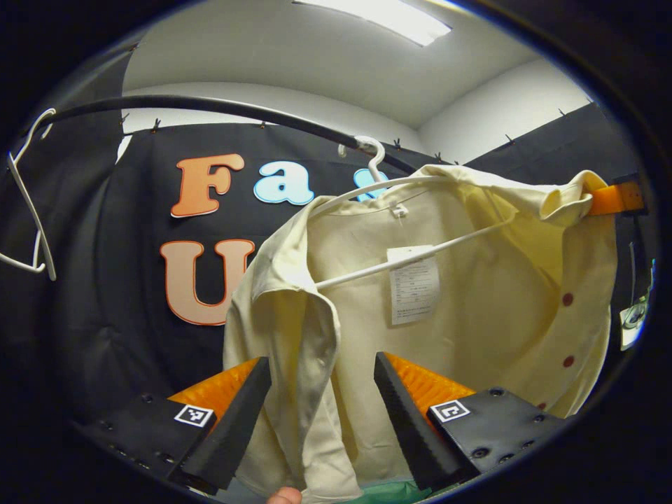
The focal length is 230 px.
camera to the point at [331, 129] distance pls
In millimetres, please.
It's roughly 239 millimetres from the lens.
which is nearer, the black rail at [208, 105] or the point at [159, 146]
That's the black rail at [208, 105].
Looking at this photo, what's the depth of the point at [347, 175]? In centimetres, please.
I'd estimate 92.1 centimetres.
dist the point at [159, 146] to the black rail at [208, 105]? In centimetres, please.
Close to 89.4 centimetres.
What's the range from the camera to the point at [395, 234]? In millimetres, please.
It's about 240 millimetres away.
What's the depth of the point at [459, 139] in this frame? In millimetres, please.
I'd estimate 2071 millimetres.
